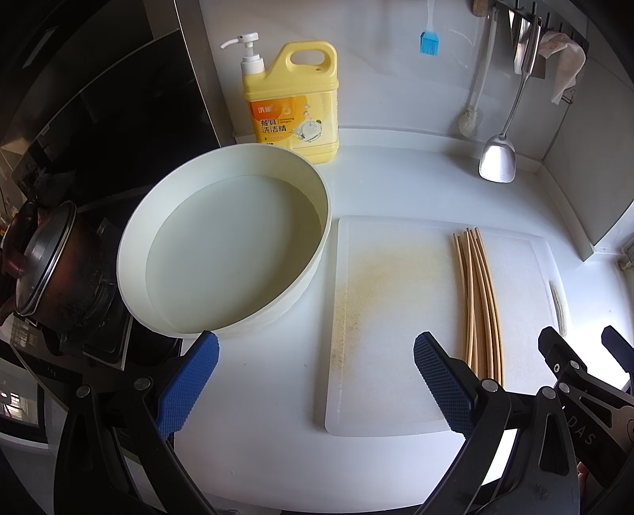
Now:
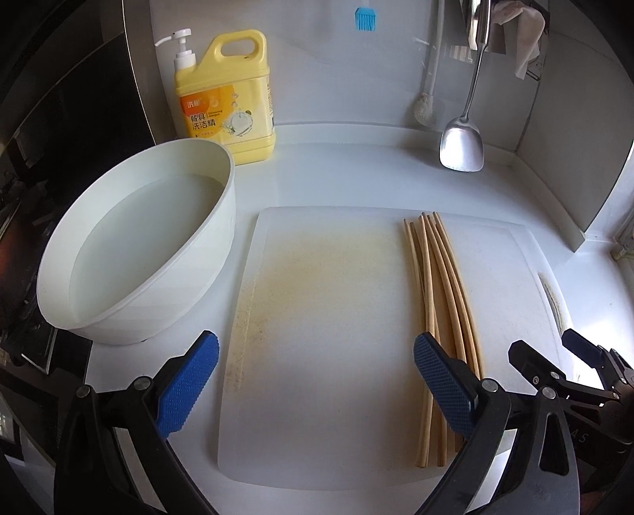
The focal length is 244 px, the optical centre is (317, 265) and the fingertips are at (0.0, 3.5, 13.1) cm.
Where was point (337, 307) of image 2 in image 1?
[408, 305]
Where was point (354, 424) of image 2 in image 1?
[420, 392]
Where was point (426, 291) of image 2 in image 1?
[469, 295]
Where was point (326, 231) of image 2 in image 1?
[395, 242]
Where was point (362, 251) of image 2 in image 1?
[423, 261]
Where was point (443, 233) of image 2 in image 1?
[481, 246]
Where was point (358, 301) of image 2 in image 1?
[422, 301]
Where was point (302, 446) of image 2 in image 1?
[387, 407]
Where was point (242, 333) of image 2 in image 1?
[341, 325]
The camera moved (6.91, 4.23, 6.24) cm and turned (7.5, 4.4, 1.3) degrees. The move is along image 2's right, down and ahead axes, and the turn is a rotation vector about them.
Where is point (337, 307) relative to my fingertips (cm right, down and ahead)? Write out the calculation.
Match in image 1: (408, 305)
Lens distortion: too large to triangulate
Depth ≈ 19.9 cm
Right of the camera = (x − centre x) × depth ÷ focal length = (337 − 317) × 19.9 ÷ 244 = 1.6 cm
Down from the camera = (y − centre y) × depth ÷ focal length = (307 − 265) × 19.9 ÷ 244 = 3.4 cm
From the fingertips = (right, down, depth) − fingertips = (1.6, 3.4, 19.9) − (0.0, 3.5, 13.1) = (1.6, -0.1, 6.8) cm
Is that point where the fingertips would close? no
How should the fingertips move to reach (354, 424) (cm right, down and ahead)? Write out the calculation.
Match in image 1: (420, 392)
Lens distortion: too large to triangulate
Depth ≈ 14.3 cm
Right of the camera ≈ 2.6 cm
Down from the camera ≈ 11.1 cm
From the fingertips = (right, down, depth) − fingertips = (2.6, 11.1, 14.3) − (0.0, 3.5, 13.1) = (2.6, 7.6, 1.2) cm
Is that point where the fingertips would close? no
